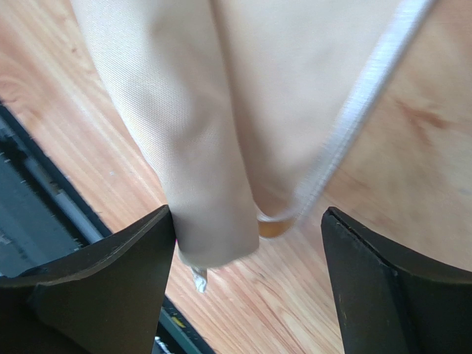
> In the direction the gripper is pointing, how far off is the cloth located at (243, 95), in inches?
2.1 inches
